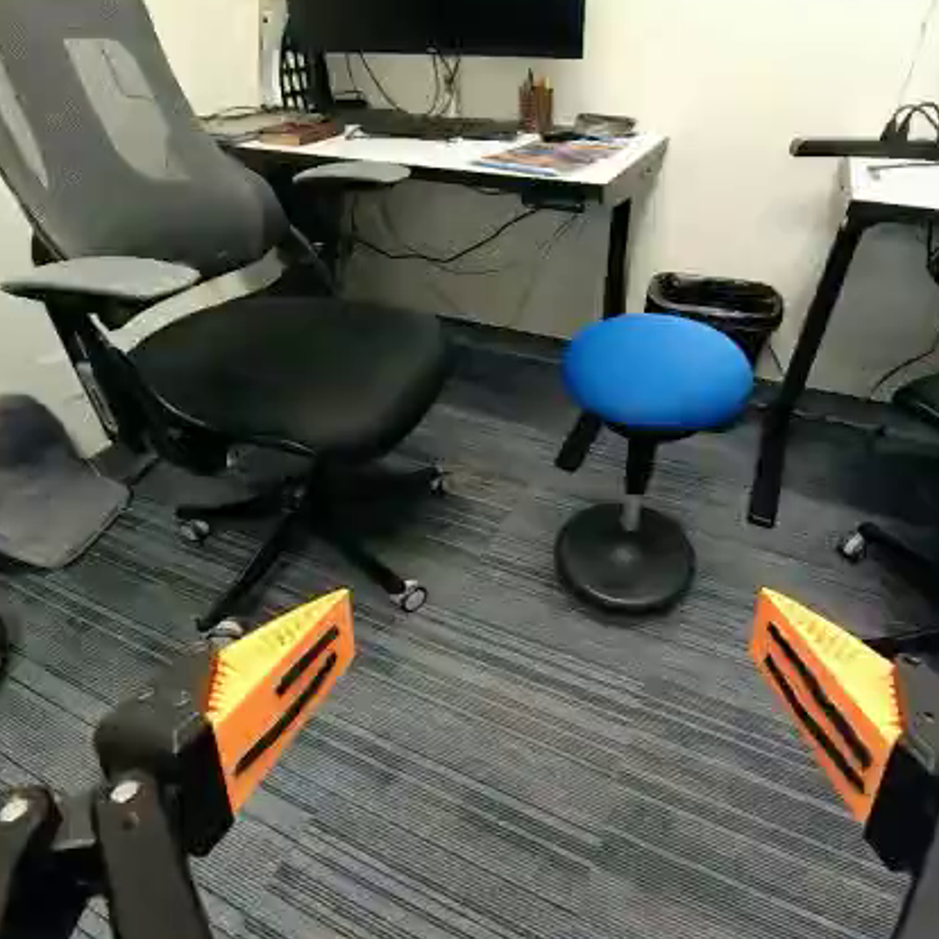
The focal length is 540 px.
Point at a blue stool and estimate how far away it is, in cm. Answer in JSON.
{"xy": [649, 377], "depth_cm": 84.3}
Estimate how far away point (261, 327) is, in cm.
100.8
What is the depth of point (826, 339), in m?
1.650
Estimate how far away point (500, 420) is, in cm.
173.2
